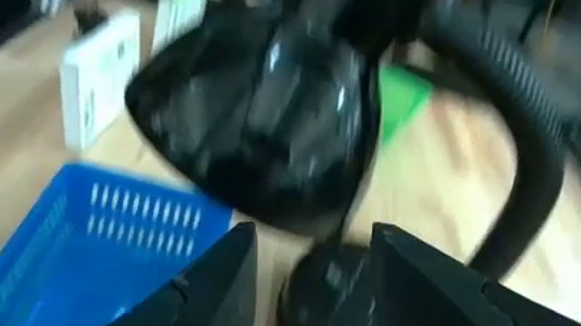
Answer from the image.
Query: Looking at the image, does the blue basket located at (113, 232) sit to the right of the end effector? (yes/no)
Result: No
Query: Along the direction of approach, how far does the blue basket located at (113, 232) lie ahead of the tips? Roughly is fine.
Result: 8 inches
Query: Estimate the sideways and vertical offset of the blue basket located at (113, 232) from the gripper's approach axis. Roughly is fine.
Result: 5 inches to the left / 4 inches down
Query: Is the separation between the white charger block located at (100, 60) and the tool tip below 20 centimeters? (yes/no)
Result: No
